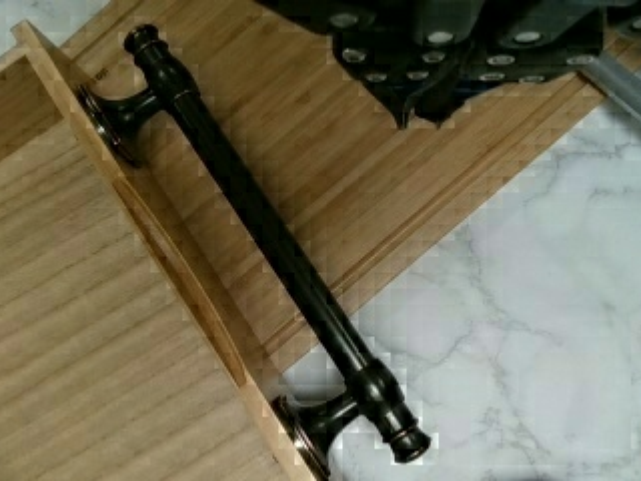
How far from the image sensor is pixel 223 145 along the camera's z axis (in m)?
0.384

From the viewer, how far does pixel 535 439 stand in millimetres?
428

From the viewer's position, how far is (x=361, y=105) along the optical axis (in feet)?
1.458

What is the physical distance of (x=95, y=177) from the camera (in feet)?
1.452

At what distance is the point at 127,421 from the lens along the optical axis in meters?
0.423

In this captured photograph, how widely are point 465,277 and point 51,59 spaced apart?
0.304m

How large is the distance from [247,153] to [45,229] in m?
0.156

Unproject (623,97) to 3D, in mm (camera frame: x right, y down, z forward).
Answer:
(200, -95, 416)

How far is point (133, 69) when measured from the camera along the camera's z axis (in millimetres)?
459

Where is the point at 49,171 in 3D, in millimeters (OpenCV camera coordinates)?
(-198, -50, 444)

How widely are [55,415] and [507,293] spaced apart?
326 millimetres

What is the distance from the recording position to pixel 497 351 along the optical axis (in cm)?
43.4

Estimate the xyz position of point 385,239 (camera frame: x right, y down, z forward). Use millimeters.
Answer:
(46, -1, 436)

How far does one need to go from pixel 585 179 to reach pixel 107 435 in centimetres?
37.7

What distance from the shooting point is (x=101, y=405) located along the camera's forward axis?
0.425 meters

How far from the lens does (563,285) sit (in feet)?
1.430

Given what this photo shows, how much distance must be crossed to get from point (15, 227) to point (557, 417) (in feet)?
1.323

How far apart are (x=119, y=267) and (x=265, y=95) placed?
0.533 ft
